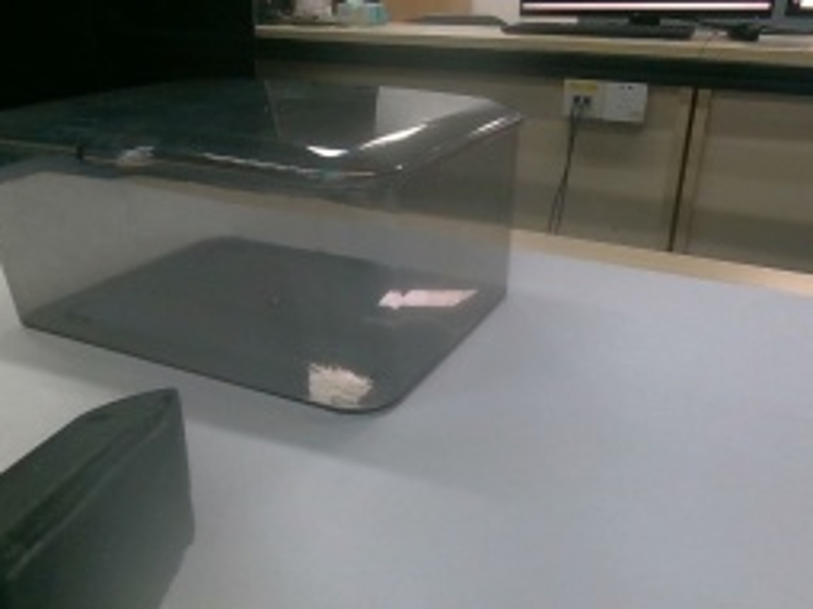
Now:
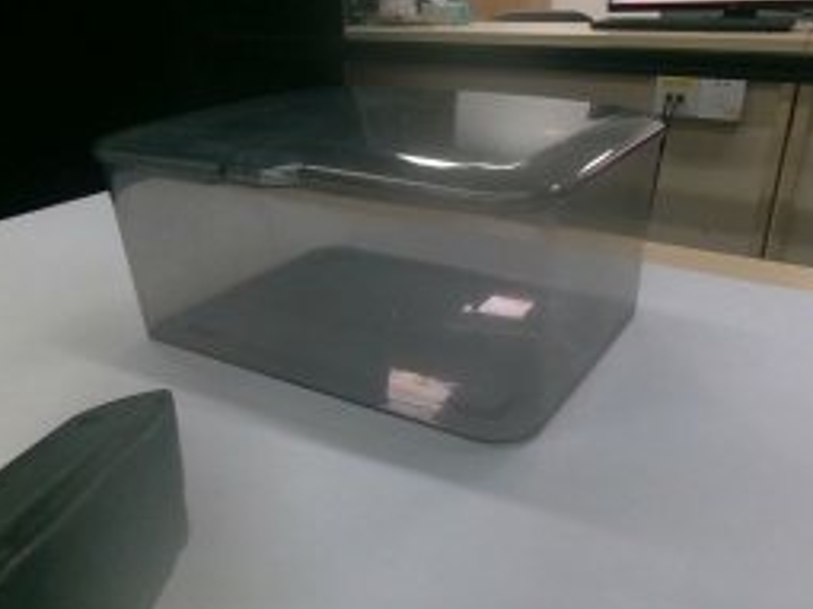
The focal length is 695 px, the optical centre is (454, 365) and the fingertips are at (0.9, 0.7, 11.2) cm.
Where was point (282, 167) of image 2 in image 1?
[137, 149]
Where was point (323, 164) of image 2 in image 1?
[174, 145]
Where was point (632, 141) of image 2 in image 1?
[487, 128]
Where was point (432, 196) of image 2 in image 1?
[276, 175]
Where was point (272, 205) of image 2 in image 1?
[140, 193]
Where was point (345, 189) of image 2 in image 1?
[195, 171]
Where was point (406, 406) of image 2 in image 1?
[270, 382]
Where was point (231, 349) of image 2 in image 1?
[105, 334]
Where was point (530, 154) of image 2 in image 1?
[381, 138]
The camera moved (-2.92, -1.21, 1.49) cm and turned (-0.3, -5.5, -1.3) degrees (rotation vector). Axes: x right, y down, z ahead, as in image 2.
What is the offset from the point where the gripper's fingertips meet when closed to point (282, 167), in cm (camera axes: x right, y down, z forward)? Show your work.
In image 1: (137, 149)
Lens distortion: small
Without the rotation = (137, 149) rotated by (0.3, 5.5, 1.3) degrees = (219, 147)
Parallax in x = 219 − 282 = -63 px
Pixels from centre = 219 − 454 = -235 px
Depth = (focal length × move right − pixels from centre × move ahead) / parallax = (695 × (-2.92) − (-235) × 1.49) / (-63) = (-2029.4 − (-350.15)) / (-63) = -1679.25 / (-63) = 26.7 cm
Right of the camera = (x − centre x) × depth / focal length = (282 − 454) × 26.7 / 695 = -6.6 cm
Down from the camera = (y − centre y) × depth / focal length = (167 − 365) × 26.7 / 695 = -7.6 cm
From the fingertips = (right, down, depth) − fingertips = (-6.6, -7.6, 26.7) − (0.9, 0.7, 11.2) = (-7.5, -8.3, 15.5) cm
Between the fingers? no
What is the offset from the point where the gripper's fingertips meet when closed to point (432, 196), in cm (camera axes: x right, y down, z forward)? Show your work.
In image 1: (276, 175)
Lens distortion: small
Without the rotation = (276, 175) rotated by (0.3, 5.5, 1.3) degrees = (350, 172)
Parallax in x = 350 − 432 = -82 px
Pixels from centre = 350 − 454 = -104 px
Depth = (focal length × move right − pixels from centre × move ahead) / parallax = (695 × (-2.92) − (-104) × 1.49) / (-82) = (-2029.4 − (-154.96)) / (-82) = -1874.44 / (-82) = 22.9 cm
Right of the camera = (x − centre x) × depth / focal length = (432 − 454) × 22.9 / 695 = -0.7 cm
Down from the camera = (y − centre y) × depth / focal length = (196 − 365) × 22.9 / 695 = -5.6 cm
From the fingertips = (right, down, depth) − fingertips = (-0.7, -5.6, 22.9) − (0.9, 0.7, 11.2) = (-1.6, -6.3, 11.7) cm
Between the fingers? no
